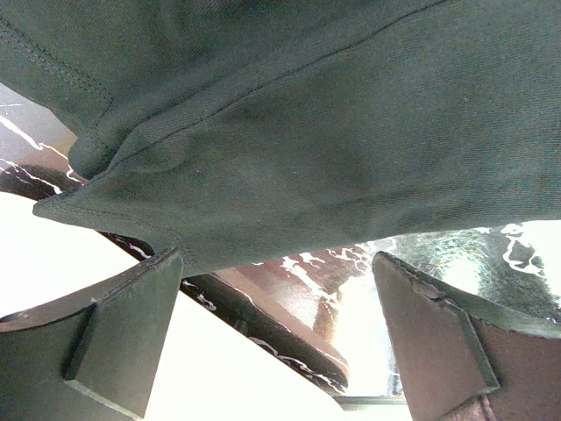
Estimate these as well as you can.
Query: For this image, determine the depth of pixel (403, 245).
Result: I'd estimate 16.7 cm.
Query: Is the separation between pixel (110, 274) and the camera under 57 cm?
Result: Yes.
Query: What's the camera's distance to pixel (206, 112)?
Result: That's 12.5 cm.
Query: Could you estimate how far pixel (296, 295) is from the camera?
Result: Somewhere near 22.9 cm.
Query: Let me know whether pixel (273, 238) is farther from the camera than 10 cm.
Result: Yes.
